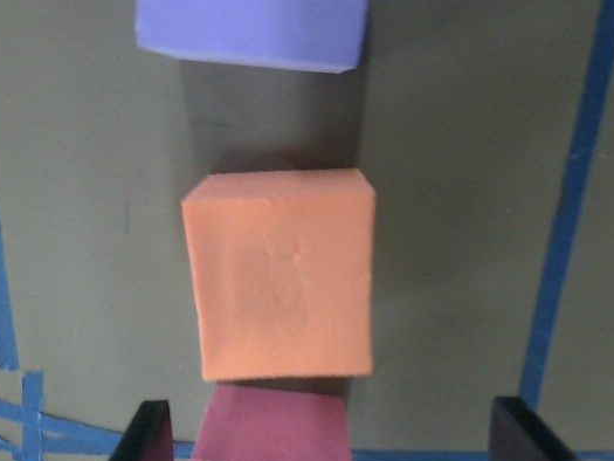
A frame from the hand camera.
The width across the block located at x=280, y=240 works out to 5.8 cm.
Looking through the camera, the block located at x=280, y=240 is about 17.4 cm away.
